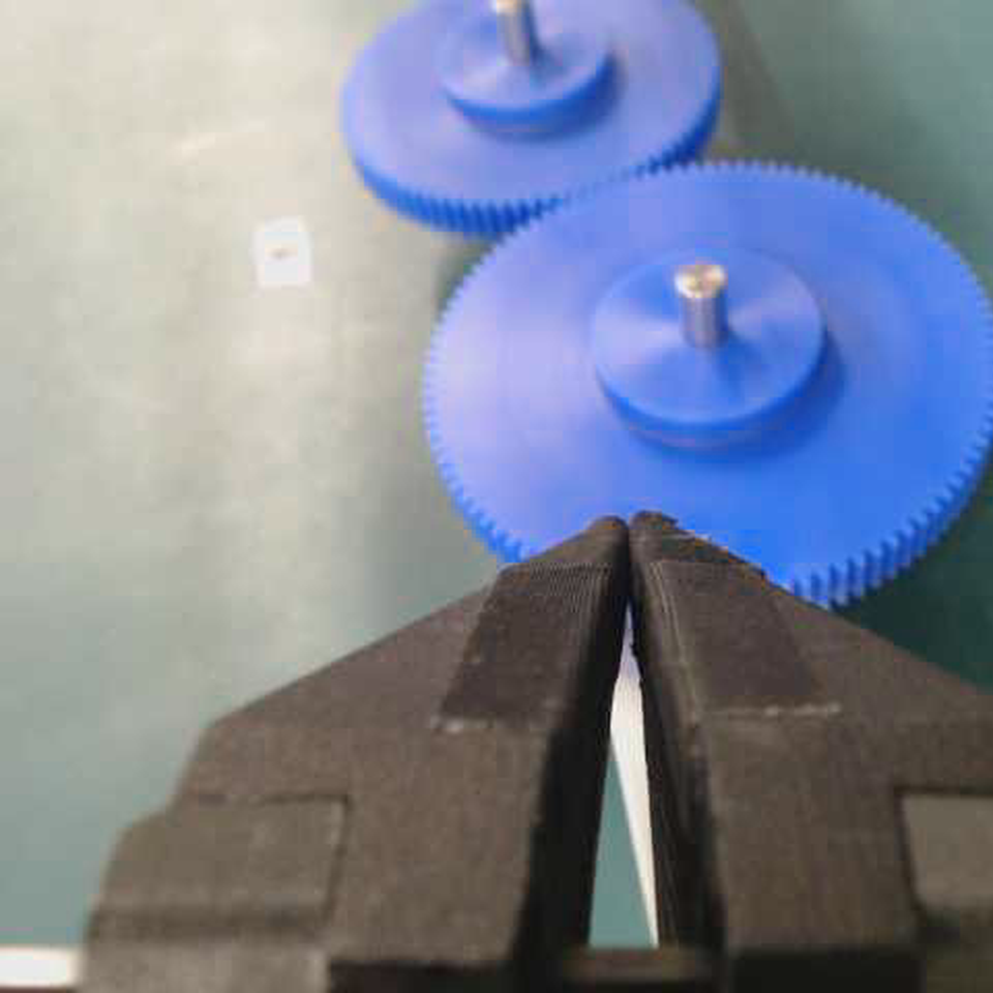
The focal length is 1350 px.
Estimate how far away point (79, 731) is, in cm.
36.0
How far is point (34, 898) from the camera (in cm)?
33.3
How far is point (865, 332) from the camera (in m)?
0.344
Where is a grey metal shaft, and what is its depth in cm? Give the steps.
Position in the image: (700, 280)
Opposite edges: (699, 261), (702, 346)
Apparent size = √((702 − 699)² + (346 − 261)²) = 85 px
Actual size ≈ 2.1 cm
Depth = focal length × actual size ÷ apparent size = 1350 × 2.1 ÷ 85 = 33.4 cm
